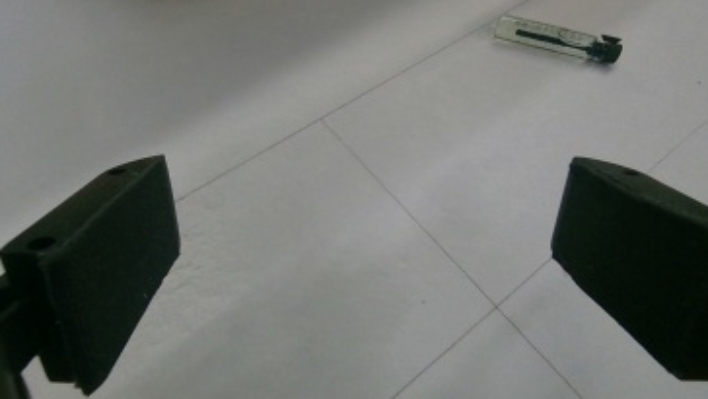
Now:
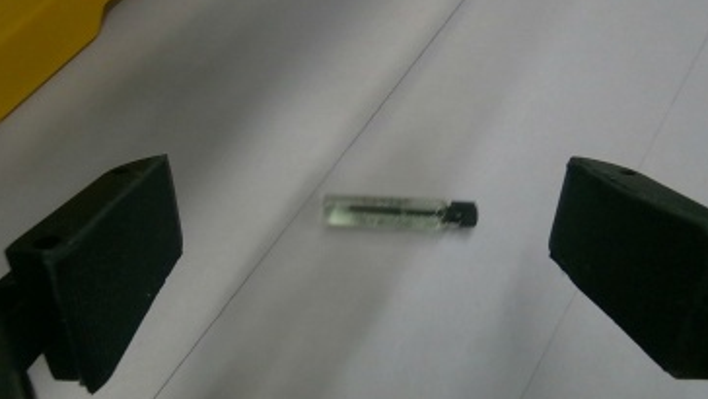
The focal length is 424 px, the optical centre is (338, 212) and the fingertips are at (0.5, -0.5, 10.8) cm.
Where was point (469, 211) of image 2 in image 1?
[616, 47]
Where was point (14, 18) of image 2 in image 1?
out of view
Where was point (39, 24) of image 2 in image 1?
out of view
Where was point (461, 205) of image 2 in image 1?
[609, 42]
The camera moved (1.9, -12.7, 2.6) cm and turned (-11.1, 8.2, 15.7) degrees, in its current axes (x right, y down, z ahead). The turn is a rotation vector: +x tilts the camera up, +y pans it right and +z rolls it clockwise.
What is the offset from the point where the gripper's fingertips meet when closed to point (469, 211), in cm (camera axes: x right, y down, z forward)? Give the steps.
Same point in image 1: (616, 47)
Lens distortion: small
Corrected for the turn = (616, 47) rotated by (11.1, -8.2, -15.7) degrees = (496, -105)
Parallax in y = -105 - 211 = -316 px
Pixels from centre = -105 - 212 = -317 px
Depth = (focal length × move down - pixels from centre × move ahead) / parallax = (424 × (-12.7) - (-317) × 2.6) / (-316) = (-5384.8 - (-824.2)) / (-316) = -4560.6 / (-316) = 14.4 cm
Right of the camera = (x - centre x) × depth / focal length = (469 - 338) × 14.4 / 424 = 4.4 cm
Down from the camera = (y - centre y) × depth / focal length = (211 - 212) × 14.4 / 424 = 0.0 cm
From the fingertips = (right, down, depth) - fingertips = (4.4, 0.0, 14.4) - (0.5, -0.5, 10.8) = (3.9, 0.5, 3.6) cm
Would the fingertips close on that exact spot? no
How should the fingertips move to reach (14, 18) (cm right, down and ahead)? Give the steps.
Same point in image 1: out of view, so can't triangulate
Depth by eye ≈ 13.6 cm
Right of the camera = (x - centre x) × depth / focal length = (14 - 338) × 13.6 / 424 = -10.4 cm
Down from the camera = (y - centre y) × depth / focal length = (18 - 212) × 13.6 / 424 = -6.2 cm
From the fingertips = (right, down, depth) - fingertips = (-10.4, -6.2, 13.6) - (0.5, -0.5, 10.8) = (-10.9, -5.7, 2.8) cm
Would the fingertips close on that exact spot? no
